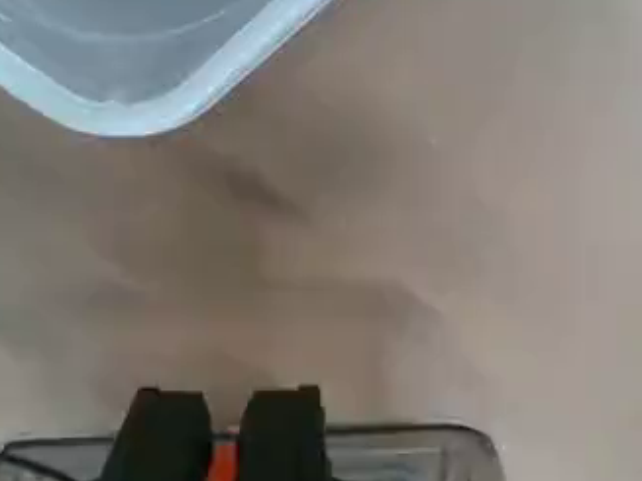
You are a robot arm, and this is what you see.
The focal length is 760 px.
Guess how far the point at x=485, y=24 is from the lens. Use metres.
Roughly 0.183 m from the viewpoint.

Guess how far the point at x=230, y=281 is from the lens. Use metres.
Roughly 0.235 m from the viewpoint.

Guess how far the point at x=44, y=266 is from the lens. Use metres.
Roughly 0.226 m from the viewpoint.

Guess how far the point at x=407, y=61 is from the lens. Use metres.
Roughly 0.189 m from the viewpoint.

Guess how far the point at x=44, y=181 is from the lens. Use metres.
Roughly 0.206 m from the viewpoint.

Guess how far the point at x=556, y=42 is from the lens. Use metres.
Roughly 0.188 m from the viewpoint.

